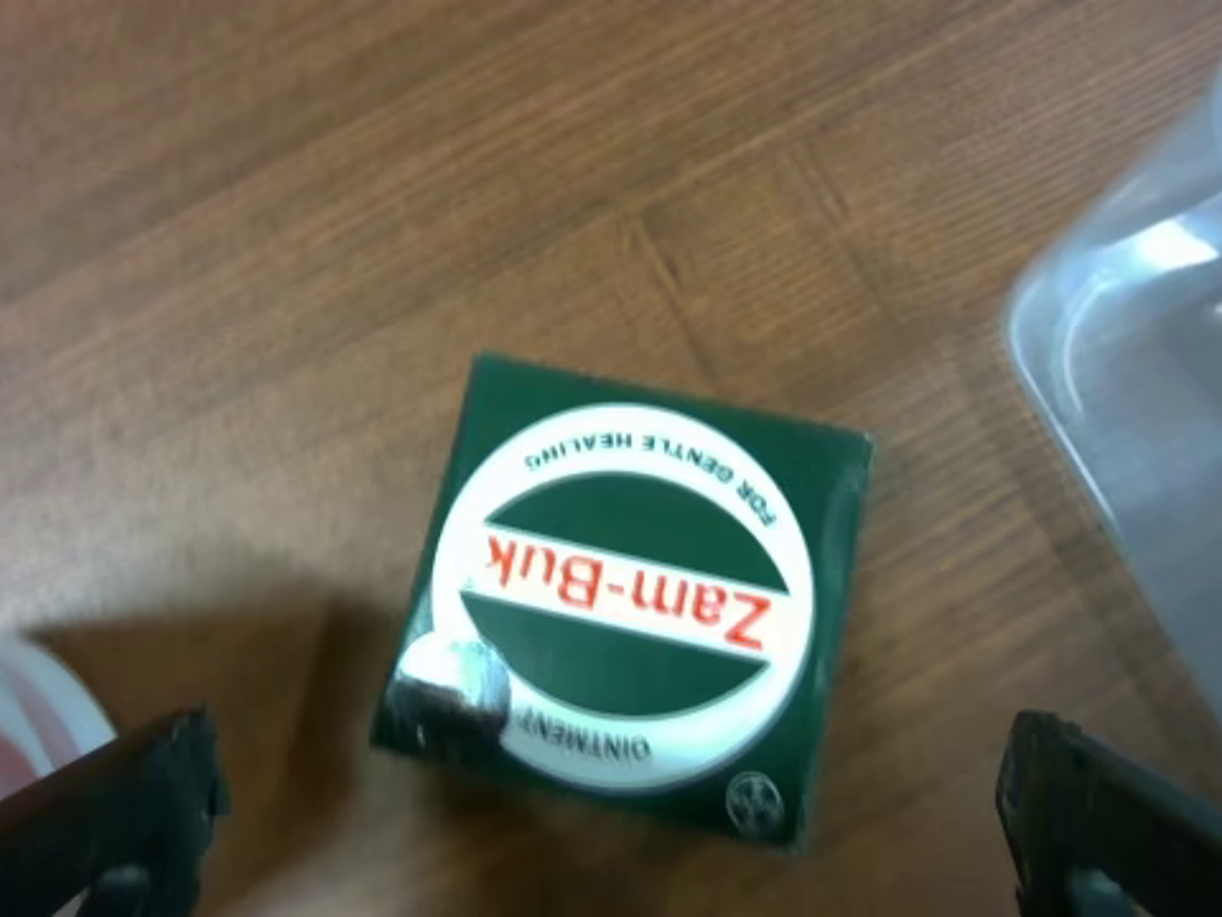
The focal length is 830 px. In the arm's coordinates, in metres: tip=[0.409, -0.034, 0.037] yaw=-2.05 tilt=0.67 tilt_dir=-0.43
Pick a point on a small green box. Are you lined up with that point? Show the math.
Small green box: at (617, 666)
Where the gripper would land if it went straight down: (613, 729)
Gap right in the image ≈ 0.001 m
Gap up in the image ≈ 0.009 m
Image right, in the arm's axes = (cos(yaw), sin(yaw)) = (cos(-2.05), sin(-2.05)) = (-0.461, -0.887)
Image up, in the arm's axes = (-sin(yaw), cos(yaw)) = (0.887, -0.461)
Move = gap right · image right + gap up · image up = 0.001 · (-0.461, -0.887) + 0.009 · (0.887, -0.461) = (0.008, -0.005) m
Target = tip + move = (0.409, -0.034) + (0.008, -0.005) = (0.417, -0.039) m
Distance to move = √(0.008² + (-0.005)²) = 0.009 m
Lined up (within 0.02 m)? 0.009 < 0.02, so yes
